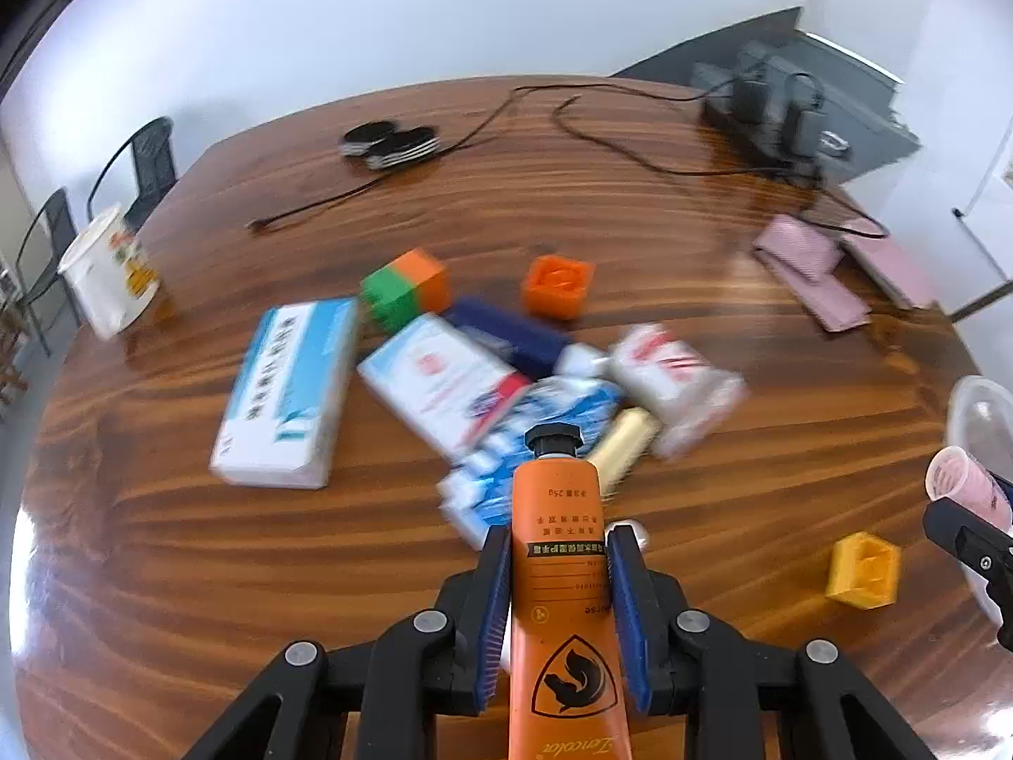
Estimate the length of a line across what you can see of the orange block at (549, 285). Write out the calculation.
Real size: about 3.6 cm
Opposite edges: (525, 280), (585, 294)
Size in the image = sqrt((585 - 525)^2 + (294 - 280)^2) = 62 px
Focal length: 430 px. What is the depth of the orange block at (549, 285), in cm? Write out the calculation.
Distance from the camera = focal length * real size / size in the image = 430 * 3.6 / 62 = 25.0 cm
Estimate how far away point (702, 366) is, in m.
0.198
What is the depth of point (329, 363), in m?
0.203
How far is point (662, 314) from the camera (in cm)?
26.3
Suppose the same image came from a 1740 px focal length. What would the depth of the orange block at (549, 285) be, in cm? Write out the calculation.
Distance from the camera = focal length * real size / size in the image = 1740 * 3.6 / 62 = 101.0 cm
